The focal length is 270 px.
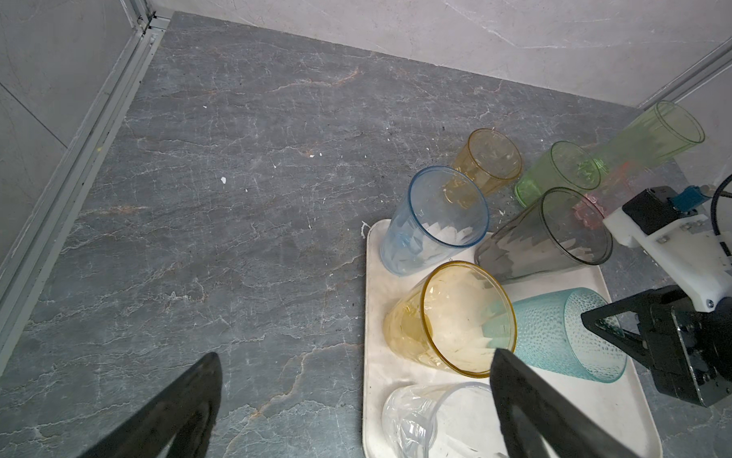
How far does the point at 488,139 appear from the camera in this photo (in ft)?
1.31

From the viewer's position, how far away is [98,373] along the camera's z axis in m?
0.27

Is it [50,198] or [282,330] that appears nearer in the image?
[282,330]

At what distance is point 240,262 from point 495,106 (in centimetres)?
56.4

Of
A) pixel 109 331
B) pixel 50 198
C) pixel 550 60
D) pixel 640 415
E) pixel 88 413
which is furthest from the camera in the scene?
pixel 550 60

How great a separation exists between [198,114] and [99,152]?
0.13 metres

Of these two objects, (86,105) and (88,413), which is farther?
(86,105)

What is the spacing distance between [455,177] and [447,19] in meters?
0.42

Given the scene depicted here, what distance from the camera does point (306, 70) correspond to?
48.3 cm

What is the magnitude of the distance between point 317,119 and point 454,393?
0.40m

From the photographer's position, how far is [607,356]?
0.27m

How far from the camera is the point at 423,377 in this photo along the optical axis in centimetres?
33.3

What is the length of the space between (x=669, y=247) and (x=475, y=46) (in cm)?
51.3

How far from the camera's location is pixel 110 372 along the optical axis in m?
0.27

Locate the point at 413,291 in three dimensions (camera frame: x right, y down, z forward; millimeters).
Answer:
(44, 54, 259)

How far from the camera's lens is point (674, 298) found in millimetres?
239

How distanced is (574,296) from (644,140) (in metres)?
0.36

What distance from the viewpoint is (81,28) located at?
375 millimetres

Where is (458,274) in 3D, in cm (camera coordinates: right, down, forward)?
(8.1, 3.6, 24.3)

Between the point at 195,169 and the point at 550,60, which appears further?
the point at 550,60

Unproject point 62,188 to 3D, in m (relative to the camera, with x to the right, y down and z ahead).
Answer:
(-0.416, -0.052, 0.354)

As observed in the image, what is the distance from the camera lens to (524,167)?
520 mm

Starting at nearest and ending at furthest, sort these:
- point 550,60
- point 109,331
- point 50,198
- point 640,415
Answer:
point 109,331 < point 50,198 < point 640,415 < point 550,60
